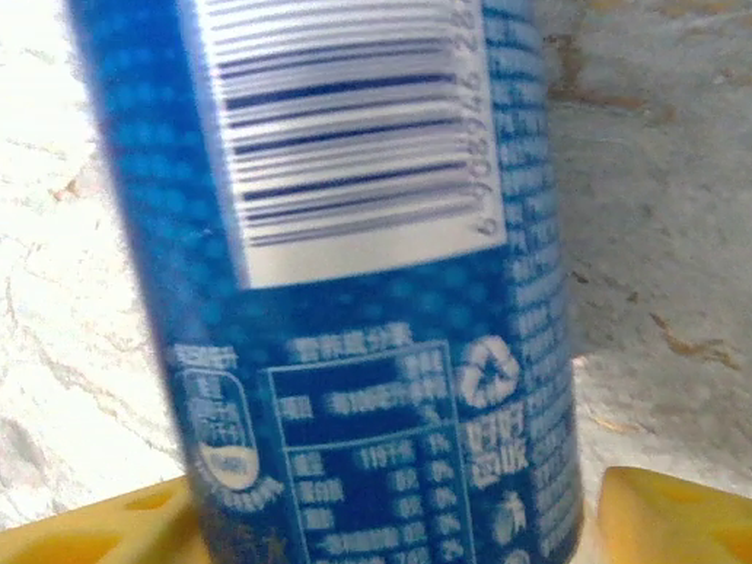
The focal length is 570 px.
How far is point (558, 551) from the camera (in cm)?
7.0
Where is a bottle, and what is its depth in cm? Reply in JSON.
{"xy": [318, 101], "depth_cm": 5.1}
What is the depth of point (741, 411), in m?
0.10
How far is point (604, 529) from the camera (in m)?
0.09
